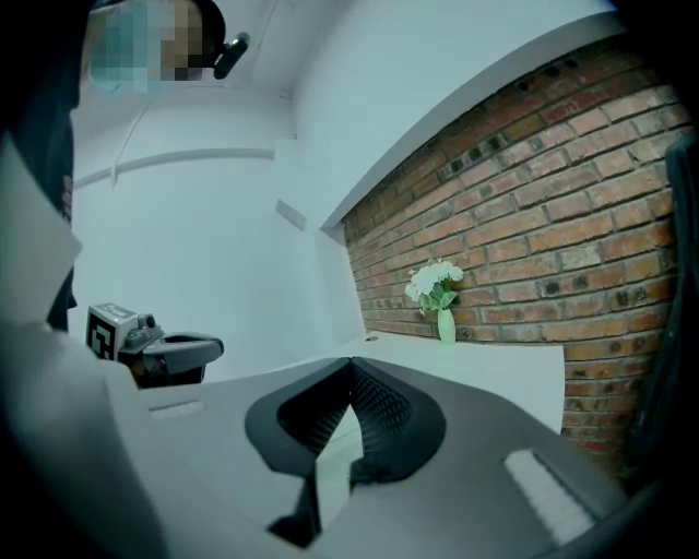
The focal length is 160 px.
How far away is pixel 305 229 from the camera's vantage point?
99.5 cm

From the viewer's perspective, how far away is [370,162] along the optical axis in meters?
0.504

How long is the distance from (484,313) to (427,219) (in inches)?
14.16

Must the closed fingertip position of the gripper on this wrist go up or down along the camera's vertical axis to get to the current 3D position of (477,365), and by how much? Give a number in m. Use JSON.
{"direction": "down", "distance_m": 0.170}

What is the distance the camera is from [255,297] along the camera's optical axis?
32.36 inches

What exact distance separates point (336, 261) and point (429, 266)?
0.603m

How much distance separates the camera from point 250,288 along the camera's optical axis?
0.818m

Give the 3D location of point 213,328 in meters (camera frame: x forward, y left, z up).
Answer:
(0.686, 0.725, -0.262)

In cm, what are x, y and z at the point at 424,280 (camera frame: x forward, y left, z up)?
(45.6, -20.9, -0.6)

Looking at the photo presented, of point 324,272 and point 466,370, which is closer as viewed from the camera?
point 466,370

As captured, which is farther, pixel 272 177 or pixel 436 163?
pixel 272 177

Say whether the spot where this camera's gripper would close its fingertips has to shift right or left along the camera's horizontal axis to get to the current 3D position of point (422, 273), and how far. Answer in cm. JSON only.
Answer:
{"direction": "right", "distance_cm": 21.8}

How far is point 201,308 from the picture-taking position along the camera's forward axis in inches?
26.39

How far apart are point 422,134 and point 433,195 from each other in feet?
0.657

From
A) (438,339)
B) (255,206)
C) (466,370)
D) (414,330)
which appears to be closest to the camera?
(466,370)

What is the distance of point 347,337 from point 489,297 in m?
0.737

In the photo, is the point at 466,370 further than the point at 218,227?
No

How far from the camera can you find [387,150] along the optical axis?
436mm

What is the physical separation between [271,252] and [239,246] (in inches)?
7.40

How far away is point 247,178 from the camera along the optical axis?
2.919ft

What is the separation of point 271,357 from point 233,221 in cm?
81.9

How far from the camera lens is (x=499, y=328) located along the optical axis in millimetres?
371

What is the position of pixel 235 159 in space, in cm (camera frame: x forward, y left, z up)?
(85.4, 82.0, 82.6)

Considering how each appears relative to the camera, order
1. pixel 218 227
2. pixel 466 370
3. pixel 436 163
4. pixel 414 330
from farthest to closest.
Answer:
pixel 218 227, pixel 414 330, pixel 436 163, pixel 466 370

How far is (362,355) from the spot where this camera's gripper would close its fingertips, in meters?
0.557

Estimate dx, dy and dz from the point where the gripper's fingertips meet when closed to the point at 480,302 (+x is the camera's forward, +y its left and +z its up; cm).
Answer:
(31.2, -38.9, -2.2)

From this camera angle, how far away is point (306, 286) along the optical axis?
0.968 metres
